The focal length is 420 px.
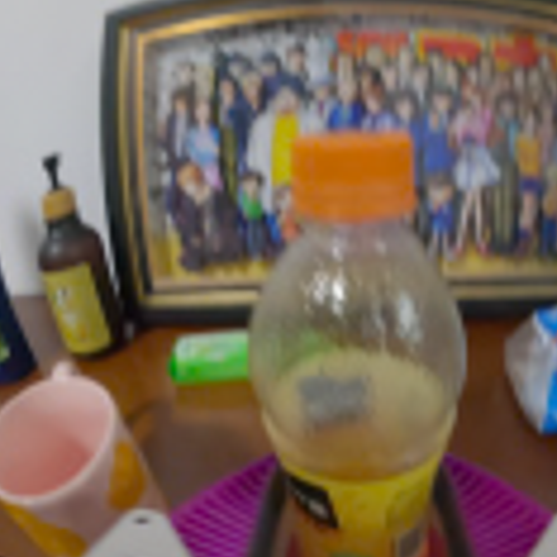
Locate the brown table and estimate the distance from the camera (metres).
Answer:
(545, 483), 0.207 metres

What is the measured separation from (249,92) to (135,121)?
0.407ft

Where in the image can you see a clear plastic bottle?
(359, 364)

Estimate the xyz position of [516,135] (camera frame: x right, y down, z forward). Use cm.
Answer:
(22.3, -14.4, 33.9)

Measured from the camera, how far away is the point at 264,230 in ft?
1.34

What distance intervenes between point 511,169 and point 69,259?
1.414ft

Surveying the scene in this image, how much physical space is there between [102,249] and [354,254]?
0.36 metres

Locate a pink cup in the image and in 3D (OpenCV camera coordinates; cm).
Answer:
(54,464), at (-15.3, 11.4, 22.0)

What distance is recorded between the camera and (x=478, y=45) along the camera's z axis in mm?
325

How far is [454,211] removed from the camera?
1.210ft

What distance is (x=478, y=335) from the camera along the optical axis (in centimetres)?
37.2

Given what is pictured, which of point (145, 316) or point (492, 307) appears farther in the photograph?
point (145, 316)

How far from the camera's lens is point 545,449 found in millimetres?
231

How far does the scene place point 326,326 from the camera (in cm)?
8.8

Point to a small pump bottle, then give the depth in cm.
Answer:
[73,273], 36.2 cm

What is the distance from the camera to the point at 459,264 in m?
0.38

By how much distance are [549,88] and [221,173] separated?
343mm

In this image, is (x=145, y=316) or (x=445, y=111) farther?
(x=145, y=316)

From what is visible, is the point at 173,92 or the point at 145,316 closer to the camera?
the point at 173,92

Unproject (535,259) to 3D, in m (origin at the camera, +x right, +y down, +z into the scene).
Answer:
(0.261, -0.022, 0.369)

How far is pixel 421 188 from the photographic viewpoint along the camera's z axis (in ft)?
1.21
